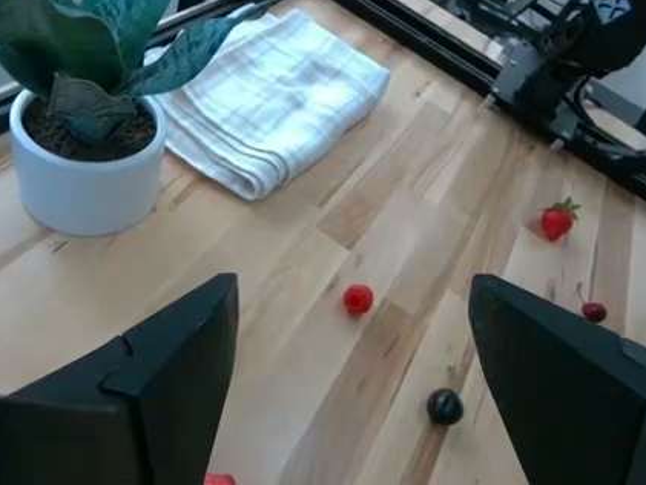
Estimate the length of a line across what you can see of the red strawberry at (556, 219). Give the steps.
True size ≈ 4.5 cm
Edges: (543, 233), (572, 204)
Apparent size = √((572 − 543)² + (233 − 204)²) = 41 px
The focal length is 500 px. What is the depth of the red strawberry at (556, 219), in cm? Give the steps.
Depth = focal length × true size ÷ apparent size = 500 × 4.5 ÷ 41 = 54.9 cm
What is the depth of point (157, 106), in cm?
36.2
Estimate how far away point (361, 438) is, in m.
0.336
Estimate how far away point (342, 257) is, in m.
0.428
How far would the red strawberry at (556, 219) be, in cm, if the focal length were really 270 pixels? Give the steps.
Depth = focal length × true size ÷ apparent size = 270 × 4.5 ÷ 41 = 29.6 cm
